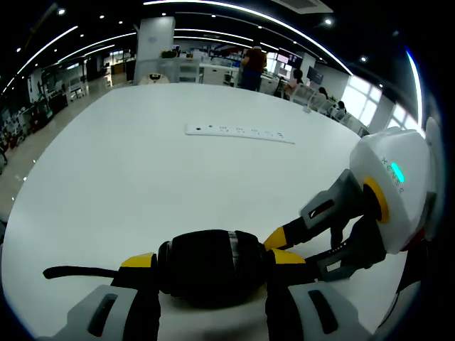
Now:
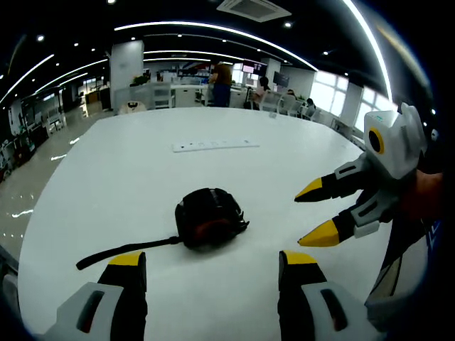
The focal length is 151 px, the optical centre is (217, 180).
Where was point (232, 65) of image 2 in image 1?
[265, 53]
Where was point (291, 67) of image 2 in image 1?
[325, 66]
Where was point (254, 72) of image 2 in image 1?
[288, 62]
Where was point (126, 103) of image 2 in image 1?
[148, 74]
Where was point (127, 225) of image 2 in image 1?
[102, 234]
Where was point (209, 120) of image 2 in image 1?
[236, 102]
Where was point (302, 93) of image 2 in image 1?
[334, 94]
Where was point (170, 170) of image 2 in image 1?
[175, 159]
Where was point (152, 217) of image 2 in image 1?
[135, 229]
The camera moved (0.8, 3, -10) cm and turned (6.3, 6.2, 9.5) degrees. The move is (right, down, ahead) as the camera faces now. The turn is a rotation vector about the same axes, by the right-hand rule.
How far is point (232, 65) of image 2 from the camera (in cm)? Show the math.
Same point in image 1: (265, 53)
Lens distortion: too large to triangulate
Depth by eye ~ 505.9 cm
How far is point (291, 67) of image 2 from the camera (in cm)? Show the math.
Same point in image 1: (325, 66)
Lens distortion: too large to triangulate
Depth by eye ~ 471.6 cm
